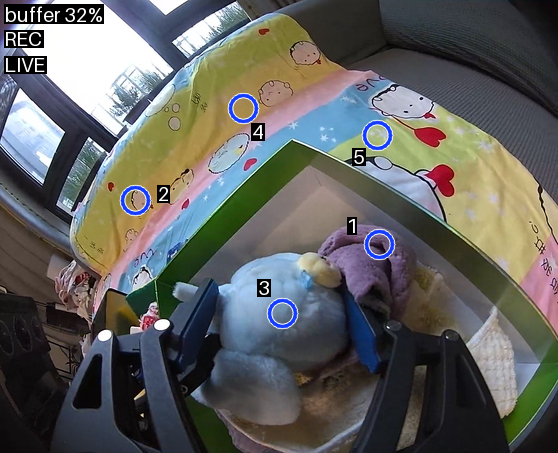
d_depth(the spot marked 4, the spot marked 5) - 7.4in
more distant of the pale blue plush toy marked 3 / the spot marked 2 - the spot marked 2
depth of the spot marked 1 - 4.5in
